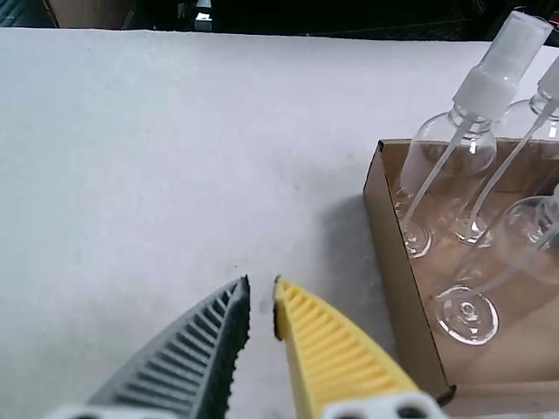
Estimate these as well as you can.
### As seen in the photo, which lies farther from the camera: point (51, 75) or point (131, 175)?
point (51, 75)

### As seen in the photo, which lies farther from the camera: point (436, 199) or point (107, 152)?
point (107, 152)

### Kindly provide the distance between point (131, 175) and point (436, 199). Use meters. Just the number.
0.217

### Work out how far point (51, 75) is from point (214, 112). Use meters. Just the number.
0.161

### So how far away from us is point (214, 112) in this picture? Use meters. Just the number.
0.349

### Depth estimate for point (371, 104), please. Use meters. Just the number.
0.365

### From the camera's point of view, is point (6, 41) more than 0.7 metres away? Reply YES or NO.
NO

